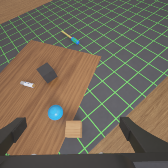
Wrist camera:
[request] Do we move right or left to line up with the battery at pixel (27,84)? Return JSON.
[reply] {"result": "left"}
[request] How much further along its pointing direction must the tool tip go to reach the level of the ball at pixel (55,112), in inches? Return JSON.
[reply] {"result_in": 6.3}
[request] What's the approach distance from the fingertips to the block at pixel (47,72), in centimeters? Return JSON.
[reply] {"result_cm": 25.5}
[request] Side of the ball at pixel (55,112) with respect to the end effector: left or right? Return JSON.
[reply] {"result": "left"}
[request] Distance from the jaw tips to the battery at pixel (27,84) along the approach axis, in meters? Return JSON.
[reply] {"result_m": 0.268}
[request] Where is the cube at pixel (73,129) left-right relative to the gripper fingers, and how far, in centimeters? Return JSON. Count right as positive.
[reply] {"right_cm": -1.1}
